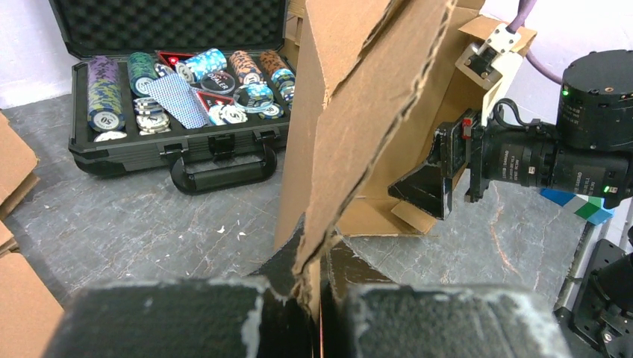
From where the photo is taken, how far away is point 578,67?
9.46 inches

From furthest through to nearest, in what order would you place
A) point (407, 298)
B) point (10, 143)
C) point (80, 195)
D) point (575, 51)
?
point (575, 51) → point (80, 195) → point (10, 143) → point (407, 298)

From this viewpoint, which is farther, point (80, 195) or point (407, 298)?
point (80, 195)

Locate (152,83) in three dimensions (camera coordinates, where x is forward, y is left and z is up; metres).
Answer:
(0.431, 0.227, 0.130)

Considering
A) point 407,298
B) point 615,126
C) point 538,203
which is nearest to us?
point 407,298

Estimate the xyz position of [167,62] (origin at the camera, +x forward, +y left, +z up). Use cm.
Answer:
(51.1, 24.5, 18.7)

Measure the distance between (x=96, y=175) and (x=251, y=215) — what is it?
0.667 feet

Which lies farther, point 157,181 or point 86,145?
point 157,181

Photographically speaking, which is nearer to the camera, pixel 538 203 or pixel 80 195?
pixel 80 195

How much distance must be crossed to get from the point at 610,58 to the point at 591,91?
39 millimetres

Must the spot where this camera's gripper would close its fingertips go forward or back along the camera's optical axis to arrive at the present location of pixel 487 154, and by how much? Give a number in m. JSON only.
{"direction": "forward", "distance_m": 0.160}

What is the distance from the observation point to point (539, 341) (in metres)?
0.03

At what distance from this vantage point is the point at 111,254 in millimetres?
344

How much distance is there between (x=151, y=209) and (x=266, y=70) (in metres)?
0.29

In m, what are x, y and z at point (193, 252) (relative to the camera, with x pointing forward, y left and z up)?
(0.364, 0.145, -0.082)

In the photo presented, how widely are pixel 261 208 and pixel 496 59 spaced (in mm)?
307

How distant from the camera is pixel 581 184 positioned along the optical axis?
0.893ft

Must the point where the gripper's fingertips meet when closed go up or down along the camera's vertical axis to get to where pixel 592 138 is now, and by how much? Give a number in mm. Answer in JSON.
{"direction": "up", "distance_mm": 50}

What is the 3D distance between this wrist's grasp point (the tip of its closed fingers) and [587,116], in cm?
22.3

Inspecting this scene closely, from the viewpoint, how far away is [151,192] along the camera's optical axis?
0.41 m

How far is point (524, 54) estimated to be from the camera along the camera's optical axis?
0.29 metres

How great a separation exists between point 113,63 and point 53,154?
0.504ft

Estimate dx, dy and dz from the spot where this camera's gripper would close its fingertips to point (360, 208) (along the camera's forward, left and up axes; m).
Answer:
(0.283, -0.055, -0.020)

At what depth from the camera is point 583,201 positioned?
0.52 m

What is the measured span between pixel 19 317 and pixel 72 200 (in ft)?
0.48

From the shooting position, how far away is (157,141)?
38.6 cm

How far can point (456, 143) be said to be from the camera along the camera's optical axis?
29.6 centimetres
